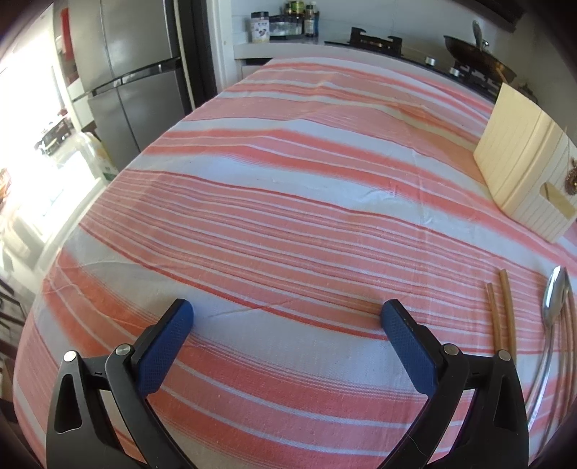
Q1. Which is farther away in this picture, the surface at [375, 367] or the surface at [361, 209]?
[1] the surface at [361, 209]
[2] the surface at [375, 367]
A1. [1] the surface at [361, 209]

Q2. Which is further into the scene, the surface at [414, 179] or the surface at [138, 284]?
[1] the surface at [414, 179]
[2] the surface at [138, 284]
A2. [1] the surface at [414, 179]

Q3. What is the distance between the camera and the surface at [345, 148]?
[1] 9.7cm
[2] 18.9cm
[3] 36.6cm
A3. [2] 18.9cm

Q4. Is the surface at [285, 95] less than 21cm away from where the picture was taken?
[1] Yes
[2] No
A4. [2] No

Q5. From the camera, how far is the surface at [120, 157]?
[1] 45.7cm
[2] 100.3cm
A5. [2] 100.3cm

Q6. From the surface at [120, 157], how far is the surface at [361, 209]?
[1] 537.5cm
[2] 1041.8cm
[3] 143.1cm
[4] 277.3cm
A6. [3] 143.1cm

